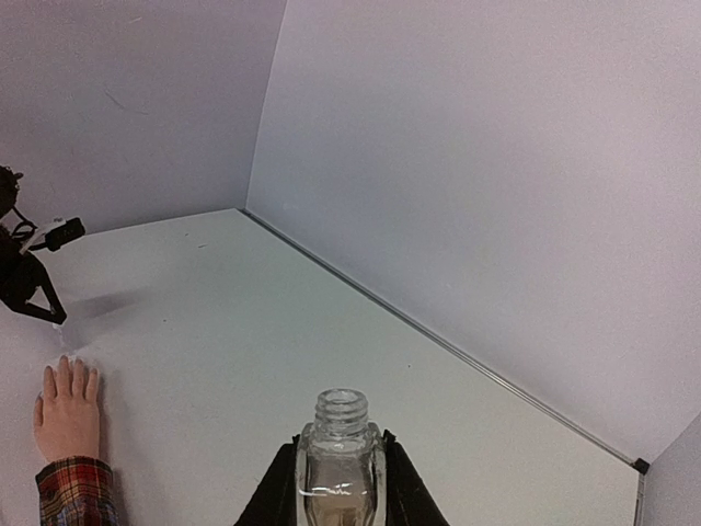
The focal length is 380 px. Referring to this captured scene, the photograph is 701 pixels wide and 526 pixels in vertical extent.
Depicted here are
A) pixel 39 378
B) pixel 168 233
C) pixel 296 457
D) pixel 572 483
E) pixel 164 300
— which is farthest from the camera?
pixel 168 233

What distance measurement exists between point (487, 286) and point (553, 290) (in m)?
0.120

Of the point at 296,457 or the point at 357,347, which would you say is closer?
the point at 296,457

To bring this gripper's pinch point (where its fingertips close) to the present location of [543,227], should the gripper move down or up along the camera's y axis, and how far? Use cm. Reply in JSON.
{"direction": "up", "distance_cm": 11.0}

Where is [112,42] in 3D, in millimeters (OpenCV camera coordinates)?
(-453, -435, 559)

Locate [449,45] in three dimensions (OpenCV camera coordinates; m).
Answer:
(0.191, -0.390, 0.581)

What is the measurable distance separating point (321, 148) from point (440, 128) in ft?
0.971

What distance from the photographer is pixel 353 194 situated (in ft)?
2.608

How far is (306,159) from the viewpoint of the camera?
86.5 cm

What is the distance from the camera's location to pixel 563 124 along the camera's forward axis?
49.4 cm

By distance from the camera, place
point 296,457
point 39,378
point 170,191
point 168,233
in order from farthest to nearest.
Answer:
1. point 170,191
2. point 168,233
3. point 39,378
4. point 296,457

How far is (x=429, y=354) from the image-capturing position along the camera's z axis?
0.638m

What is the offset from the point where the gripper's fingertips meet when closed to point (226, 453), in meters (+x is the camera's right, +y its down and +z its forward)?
(-0.135, 0.165, 0.287)

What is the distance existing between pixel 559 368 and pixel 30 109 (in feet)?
3.539

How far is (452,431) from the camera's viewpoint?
0.490 m

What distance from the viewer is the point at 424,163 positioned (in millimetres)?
672

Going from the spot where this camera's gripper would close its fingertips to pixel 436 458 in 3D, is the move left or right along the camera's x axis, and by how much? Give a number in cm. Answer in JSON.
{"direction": "right", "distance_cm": 12.0}

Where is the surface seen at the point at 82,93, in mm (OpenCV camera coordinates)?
(-511, -334, 570)

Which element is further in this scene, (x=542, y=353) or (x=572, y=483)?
(x=542, y=353)

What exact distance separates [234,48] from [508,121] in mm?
641

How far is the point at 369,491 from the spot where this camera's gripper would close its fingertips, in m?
0.022

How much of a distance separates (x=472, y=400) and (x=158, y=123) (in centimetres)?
83.7

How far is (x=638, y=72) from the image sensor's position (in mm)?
391

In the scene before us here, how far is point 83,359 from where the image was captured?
424mm

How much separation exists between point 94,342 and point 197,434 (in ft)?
0.712

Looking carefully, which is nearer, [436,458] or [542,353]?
[436,458]

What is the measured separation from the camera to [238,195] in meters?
1.028
